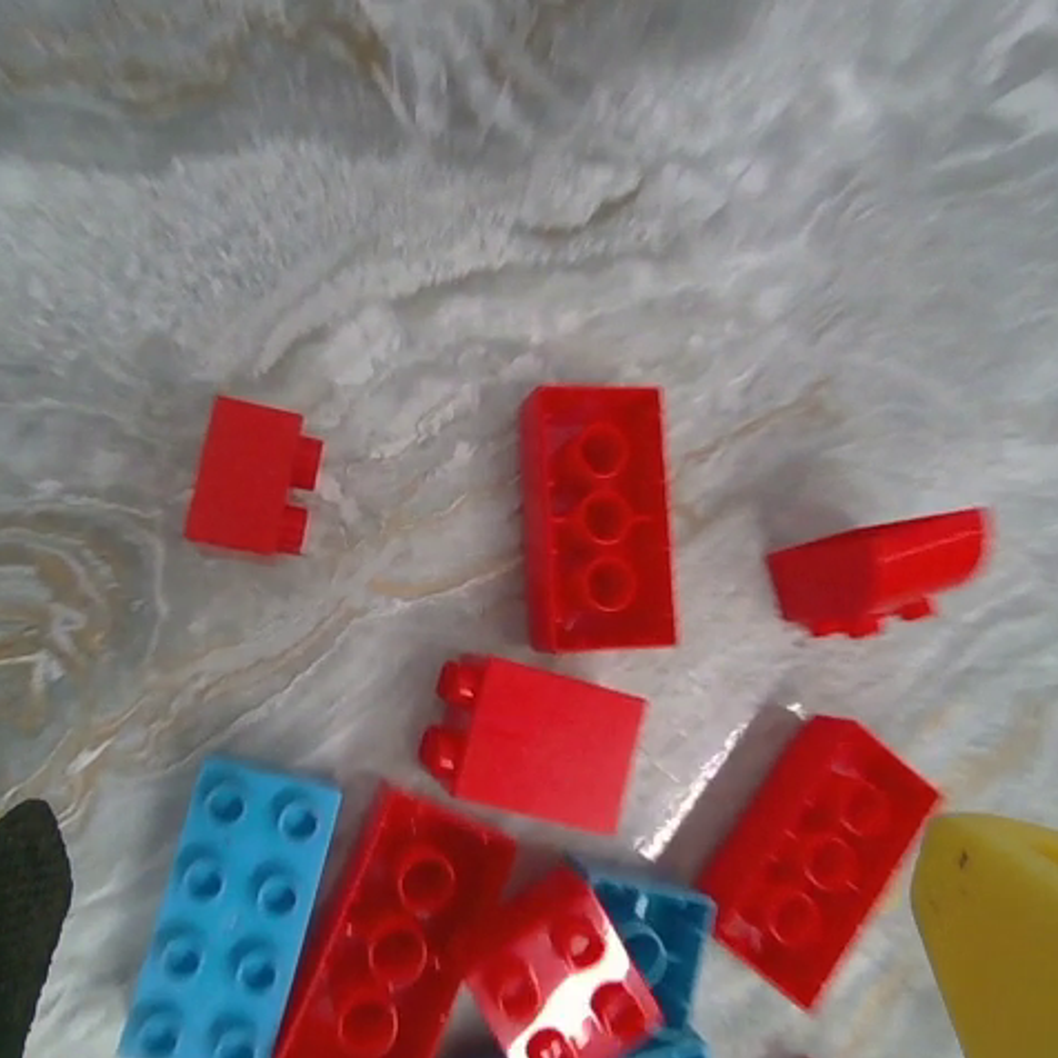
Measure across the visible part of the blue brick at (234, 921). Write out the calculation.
Actual size ≈ 3.1 cm
Edges: (164, 901), (302, 942)
Apparent size = √((302 - 164)² + (942 - 901)²) = 144 px
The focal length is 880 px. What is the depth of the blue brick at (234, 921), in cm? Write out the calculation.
Depth = focal length · actual size / apparent size = 880 · 3.1 / 144 = 18.9 cm
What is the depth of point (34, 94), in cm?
21.5
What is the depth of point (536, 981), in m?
0.171
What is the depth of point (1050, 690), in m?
0.254
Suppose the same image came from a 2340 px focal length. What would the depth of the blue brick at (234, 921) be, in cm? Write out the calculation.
Depth = focal length · actual size / apparent size = 2340 · 3.1 / 144 = 50.4 cm
